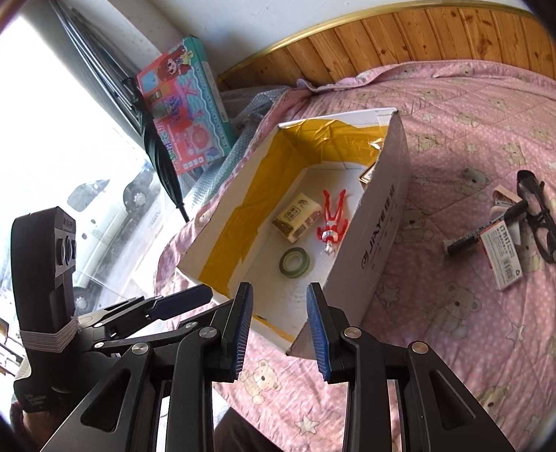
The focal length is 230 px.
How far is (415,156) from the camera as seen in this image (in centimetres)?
32.8

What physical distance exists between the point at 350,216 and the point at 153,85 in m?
0.842

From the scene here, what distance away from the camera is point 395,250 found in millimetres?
267

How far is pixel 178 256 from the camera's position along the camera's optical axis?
1.694 feet

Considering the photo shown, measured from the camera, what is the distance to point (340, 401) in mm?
188

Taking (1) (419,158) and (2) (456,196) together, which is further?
(1) (419,158)

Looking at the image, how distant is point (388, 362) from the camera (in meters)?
0.060

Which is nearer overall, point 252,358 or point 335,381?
point 335,381

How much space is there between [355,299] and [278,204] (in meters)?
0.255

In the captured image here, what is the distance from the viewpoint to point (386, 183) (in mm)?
220

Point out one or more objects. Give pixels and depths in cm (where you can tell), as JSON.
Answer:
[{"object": "green tape roll", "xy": [295, 262], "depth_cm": 33.9}, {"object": "tissue pack", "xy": [296, 216], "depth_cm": 36.7}, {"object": "white cardboard box", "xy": [383, 207], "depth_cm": 22.2}, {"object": "white card box", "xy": [501, 255]}, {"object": "colourful toy carton", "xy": [184, 104], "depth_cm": 67.5}, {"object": "black folded umbrella", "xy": [158, 148], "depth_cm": 65.0}]

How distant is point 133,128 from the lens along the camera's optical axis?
795mm

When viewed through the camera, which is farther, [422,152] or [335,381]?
[422,152]

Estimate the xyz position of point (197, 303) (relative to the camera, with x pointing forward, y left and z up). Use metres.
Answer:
(0.185, 0.071, -0.068)

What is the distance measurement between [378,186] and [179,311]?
21.7cm

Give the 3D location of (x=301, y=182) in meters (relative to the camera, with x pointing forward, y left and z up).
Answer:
(0.449, -0.047, 0.086)

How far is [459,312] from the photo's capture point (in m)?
0.176

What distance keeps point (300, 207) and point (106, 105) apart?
42.95 inches
